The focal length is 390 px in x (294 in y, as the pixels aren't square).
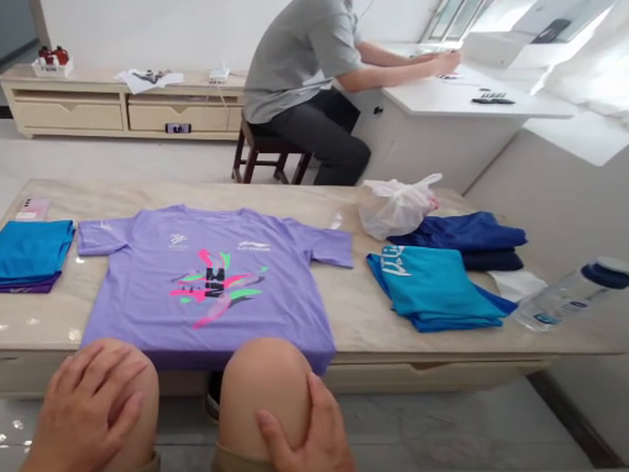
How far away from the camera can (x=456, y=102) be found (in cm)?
136.6

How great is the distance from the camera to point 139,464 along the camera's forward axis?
37.6 cm

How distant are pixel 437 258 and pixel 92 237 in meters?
0.80

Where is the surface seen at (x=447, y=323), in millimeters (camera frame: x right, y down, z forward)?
(240, 227, 850)

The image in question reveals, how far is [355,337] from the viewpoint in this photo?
0.79 meters

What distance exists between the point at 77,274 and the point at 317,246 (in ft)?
1.87

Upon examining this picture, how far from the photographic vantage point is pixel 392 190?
104.9 cm

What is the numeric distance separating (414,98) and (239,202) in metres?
0.70

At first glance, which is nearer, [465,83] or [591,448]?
[591,448]

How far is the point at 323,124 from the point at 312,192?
463mm

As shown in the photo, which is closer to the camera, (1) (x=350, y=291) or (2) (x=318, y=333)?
(2) (x=318, y=333)

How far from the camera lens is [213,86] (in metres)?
2.06

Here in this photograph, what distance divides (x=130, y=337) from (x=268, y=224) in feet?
1.75

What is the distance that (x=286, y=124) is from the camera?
148.7cm

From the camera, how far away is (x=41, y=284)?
662 millimetres

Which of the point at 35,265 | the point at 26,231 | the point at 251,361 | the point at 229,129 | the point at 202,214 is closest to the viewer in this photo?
the point at 251,361

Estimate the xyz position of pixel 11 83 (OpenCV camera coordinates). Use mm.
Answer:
(-1557, -1087, 1697)

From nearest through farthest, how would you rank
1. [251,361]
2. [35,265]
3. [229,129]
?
[251,361]
[35,265]
[229,129]

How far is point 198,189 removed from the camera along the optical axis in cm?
111.6

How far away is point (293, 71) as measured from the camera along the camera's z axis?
1434 mm

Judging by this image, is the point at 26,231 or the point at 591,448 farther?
the point at 591,448

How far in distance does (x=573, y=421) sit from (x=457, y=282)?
30.11 inches

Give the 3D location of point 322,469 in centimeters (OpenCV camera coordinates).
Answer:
(0.7, 30.3, 38.4)
